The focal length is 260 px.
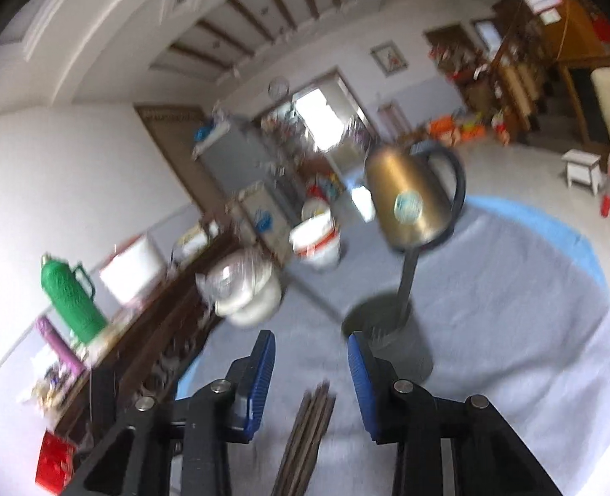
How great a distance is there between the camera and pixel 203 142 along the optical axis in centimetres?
281.7

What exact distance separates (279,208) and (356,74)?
300.3 cm

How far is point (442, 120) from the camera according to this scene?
11.074ft

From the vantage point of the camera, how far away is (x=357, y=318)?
0.877 ft

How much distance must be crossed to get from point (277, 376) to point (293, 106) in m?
4.645

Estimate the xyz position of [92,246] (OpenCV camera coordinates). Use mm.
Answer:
(-1433, -44, 1314)

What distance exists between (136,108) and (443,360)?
338.0 centimetres

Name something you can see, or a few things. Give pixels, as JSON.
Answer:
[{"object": "holder cup", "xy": [393, 338]}]

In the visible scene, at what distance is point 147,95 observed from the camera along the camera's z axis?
7.620 ft

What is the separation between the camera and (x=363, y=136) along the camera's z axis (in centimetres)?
431.6

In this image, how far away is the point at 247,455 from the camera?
272mm

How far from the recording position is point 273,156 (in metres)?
3.504

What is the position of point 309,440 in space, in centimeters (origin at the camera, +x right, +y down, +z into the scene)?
(0.5, 23.6, 25.6)

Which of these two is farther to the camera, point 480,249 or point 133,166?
point 133,166

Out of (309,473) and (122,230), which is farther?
(122,230)

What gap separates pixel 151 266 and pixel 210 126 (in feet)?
9.109

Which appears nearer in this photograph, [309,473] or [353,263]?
[309,473]

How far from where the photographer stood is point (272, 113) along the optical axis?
422.9 centimetres
